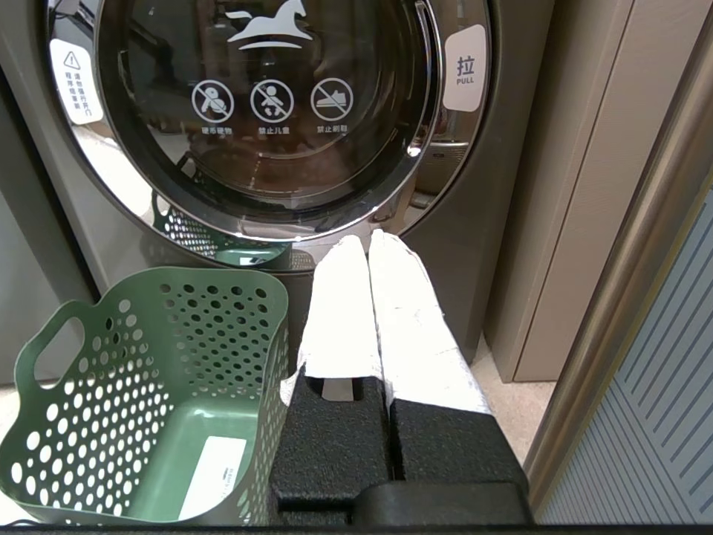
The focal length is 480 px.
Q1. What depth does the camera see the laundry basket at (147, 394) at (centimeters)?
A1. 78.7

Q2. How do the point at (559, 68) and the point at (515, 436) compare, which is closer to the camera?
A2. point at (559, 68)

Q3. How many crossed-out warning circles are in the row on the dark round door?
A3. There are three of them.

Q4. How far are the laundry basket at (147, 394) and the white label at (214, 475) from each other (centimeters)?
A4. 17.5

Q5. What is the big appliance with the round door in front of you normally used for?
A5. Washing or drying clothes

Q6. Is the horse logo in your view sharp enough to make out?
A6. Yes, it's clear

Q7. Is the point at (81, 47) more distant from the camera than 30 centimeters?
A7. yes

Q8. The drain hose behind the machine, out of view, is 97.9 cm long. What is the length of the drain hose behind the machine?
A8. 97.9 cm

